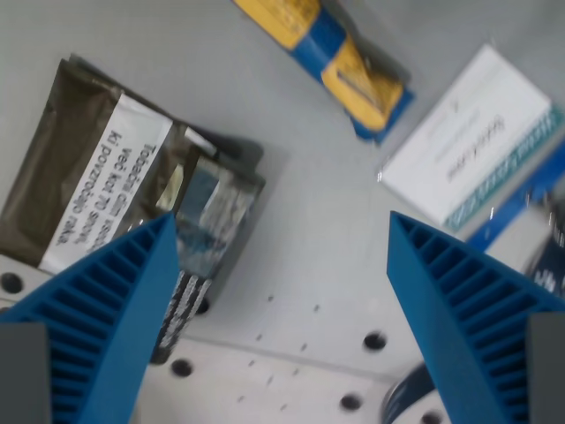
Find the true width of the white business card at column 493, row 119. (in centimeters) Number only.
7.2
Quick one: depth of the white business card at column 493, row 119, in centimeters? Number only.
34.8
